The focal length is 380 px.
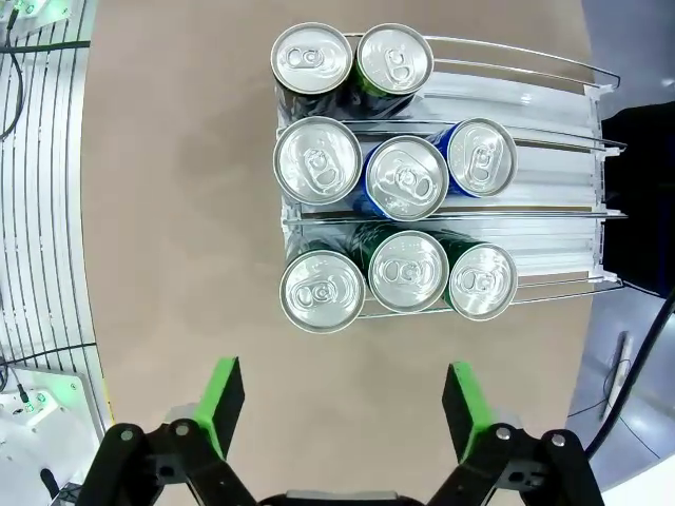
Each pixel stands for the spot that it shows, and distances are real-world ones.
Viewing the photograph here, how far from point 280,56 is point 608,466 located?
2.545 meters

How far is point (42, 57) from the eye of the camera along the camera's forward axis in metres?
0.400

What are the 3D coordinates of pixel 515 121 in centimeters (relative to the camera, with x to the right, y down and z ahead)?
(19.1, -15.1, 35.2)

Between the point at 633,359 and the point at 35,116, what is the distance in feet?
7.935

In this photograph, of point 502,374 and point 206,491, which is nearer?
point 206,491

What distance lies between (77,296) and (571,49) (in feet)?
2.491

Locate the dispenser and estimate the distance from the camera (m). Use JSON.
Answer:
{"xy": [548, 74], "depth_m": 0.349}

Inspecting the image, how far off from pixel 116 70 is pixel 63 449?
54.7 cm

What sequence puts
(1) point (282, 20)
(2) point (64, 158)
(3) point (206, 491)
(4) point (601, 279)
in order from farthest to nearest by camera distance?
1. (2) point (64, 158)
2. (4) point (601, 279)
3. (1) point (282, 20)
4. (3) point (206, 491)

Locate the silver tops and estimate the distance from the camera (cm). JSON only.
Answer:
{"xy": [406, 177], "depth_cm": 21.8}

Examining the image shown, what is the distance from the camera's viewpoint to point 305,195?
0.214 metres

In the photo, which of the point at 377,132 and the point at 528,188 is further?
the point at 528,188

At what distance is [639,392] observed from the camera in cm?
151.6

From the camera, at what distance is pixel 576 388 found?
149.4cm

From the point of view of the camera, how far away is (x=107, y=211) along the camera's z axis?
338 mm

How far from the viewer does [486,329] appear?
15.51 inches

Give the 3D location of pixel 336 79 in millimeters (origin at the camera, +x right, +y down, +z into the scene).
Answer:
(1, -116, 218)

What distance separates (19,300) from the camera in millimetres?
467

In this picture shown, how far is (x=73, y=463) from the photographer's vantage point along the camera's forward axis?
0.444m
